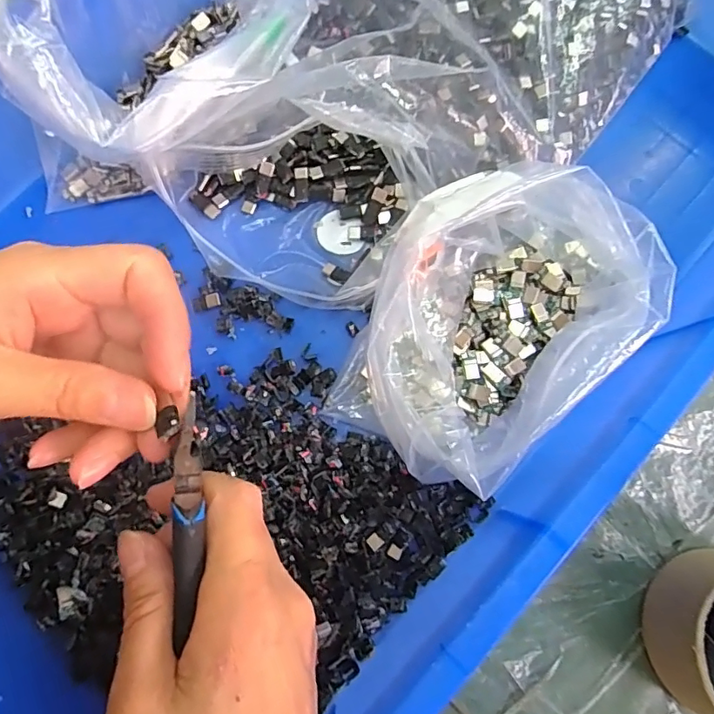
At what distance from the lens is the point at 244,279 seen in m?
0.31

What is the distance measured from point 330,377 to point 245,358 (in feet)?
0.17

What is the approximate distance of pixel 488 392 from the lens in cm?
27.9

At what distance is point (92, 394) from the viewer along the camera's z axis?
0.542ft

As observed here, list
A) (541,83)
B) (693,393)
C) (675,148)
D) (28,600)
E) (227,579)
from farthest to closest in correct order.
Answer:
1. (675,148)
2. (541,83)
3. (28,600)
4. (693,393)
5. (227,579)

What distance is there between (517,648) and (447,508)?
0.08 metres

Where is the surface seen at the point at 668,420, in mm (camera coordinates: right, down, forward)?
(133, 27, 223)

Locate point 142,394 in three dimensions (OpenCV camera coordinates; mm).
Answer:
(-69, 12, 167)

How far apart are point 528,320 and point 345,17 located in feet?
0.71

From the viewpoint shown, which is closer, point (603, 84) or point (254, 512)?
point (254, 512)

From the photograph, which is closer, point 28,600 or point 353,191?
point 28,600

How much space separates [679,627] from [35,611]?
0.32 meters

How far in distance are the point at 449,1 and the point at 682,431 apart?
281 mm

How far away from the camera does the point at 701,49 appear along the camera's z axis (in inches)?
13.56

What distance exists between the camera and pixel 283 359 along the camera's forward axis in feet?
0.97

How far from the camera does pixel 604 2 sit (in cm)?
31.3

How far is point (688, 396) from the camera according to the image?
0.23 meters

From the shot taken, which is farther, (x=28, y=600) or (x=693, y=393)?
(x=28, y=600)

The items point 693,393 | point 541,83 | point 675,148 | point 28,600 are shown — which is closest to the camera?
point 693,393

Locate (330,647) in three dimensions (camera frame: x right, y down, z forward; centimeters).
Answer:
(-1.3, 14.6, 26.3)

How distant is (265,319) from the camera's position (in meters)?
0.30

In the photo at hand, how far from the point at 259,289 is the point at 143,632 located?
18.9cm

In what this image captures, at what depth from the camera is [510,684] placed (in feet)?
0.88
